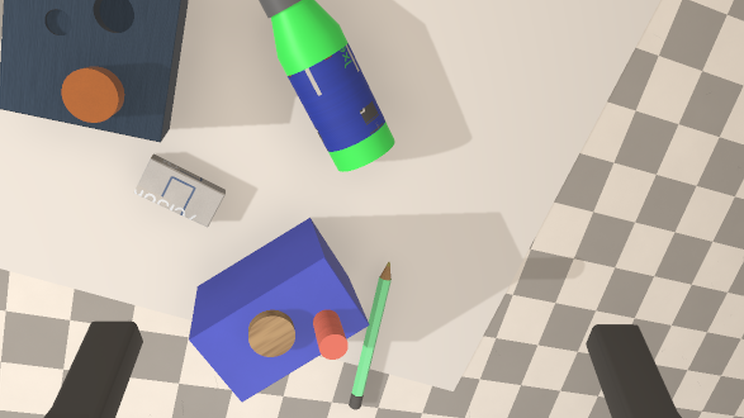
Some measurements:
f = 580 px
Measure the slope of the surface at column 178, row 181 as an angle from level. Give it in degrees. 1
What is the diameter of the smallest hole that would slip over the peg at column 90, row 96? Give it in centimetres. 2.7
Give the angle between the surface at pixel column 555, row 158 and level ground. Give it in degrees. 0
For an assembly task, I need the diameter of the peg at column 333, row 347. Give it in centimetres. 1.7
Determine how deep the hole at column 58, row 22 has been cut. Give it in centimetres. 0.3
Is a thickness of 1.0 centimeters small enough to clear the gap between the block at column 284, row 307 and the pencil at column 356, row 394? Yes.
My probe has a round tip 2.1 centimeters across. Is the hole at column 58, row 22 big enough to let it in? No.
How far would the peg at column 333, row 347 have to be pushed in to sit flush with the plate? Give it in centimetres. 3.1
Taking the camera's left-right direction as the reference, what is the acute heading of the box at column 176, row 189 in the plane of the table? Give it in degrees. 31
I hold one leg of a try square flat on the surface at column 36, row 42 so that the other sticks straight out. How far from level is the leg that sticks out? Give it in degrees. 90
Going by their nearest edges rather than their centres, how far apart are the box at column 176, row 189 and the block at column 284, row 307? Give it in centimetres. 3.6
